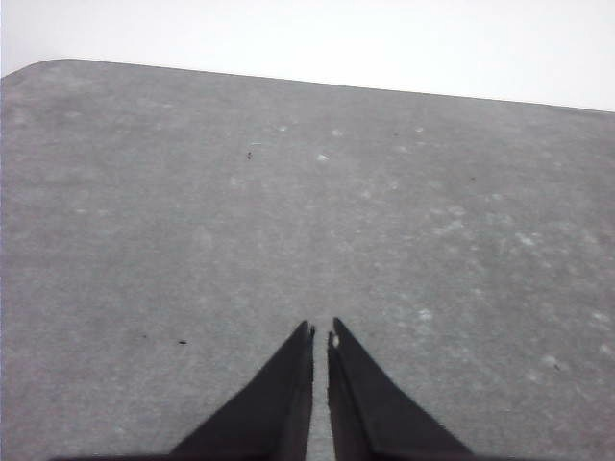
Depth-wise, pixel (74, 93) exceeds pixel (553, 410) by 315mm.
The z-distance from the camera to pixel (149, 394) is 224mm.
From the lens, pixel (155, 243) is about 324mm away.
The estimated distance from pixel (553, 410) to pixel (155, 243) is 278mm.
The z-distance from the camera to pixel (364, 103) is 644mm.
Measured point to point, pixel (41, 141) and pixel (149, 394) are 334mm apart.
